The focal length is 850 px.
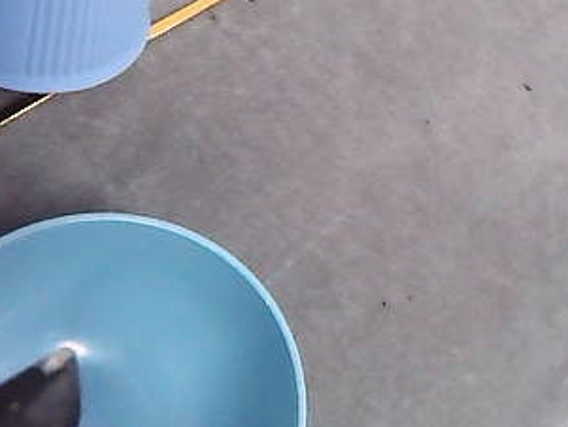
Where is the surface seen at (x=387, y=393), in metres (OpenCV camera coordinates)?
(0.044, 0.077, 0.366)

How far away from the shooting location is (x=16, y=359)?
30.7 centimetres

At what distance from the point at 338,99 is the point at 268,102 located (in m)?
0.04

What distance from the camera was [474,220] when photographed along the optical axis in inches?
16.62

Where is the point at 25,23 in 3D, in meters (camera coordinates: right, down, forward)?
(-0.083, -0.062, 0.289)

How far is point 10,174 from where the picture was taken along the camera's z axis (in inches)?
13.67

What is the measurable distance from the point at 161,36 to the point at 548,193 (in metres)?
0.21

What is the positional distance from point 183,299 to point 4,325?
58 millimetres

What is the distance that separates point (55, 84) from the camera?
0.31 m

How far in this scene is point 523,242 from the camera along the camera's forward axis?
1.403 feet

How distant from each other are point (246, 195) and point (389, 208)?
7.1 centimetres

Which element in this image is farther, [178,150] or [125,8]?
[178,150]

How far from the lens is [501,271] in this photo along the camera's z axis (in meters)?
0.41

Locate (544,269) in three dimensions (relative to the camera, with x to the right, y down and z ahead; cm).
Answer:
(13.2, 2.9, 42.5)

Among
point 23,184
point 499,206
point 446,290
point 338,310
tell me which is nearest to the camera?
point 23,184

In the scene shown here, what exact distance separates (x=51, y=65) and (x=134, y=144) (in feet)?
0.24

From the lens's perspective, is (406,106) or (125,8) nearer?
(125,8)

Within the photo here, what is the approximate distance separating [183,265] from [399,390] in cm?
11.9

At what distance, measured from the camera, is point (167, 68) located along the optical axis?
1.288 ft

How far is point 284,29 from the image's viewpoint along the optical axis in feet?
1.40

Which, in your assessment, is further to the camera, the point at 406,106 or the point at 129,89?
the point at 406,106

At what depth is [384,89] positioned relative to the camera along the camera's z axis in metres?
0.43

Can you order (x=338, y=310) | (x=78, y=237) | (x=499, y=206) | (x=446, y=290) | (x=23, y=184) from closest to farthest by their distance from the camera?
1. (x=78, y=237)
2. (x=23, y=184)
3. (x=338, y=310)
4. (x=446, y=290)
5. (x=499, y=206)
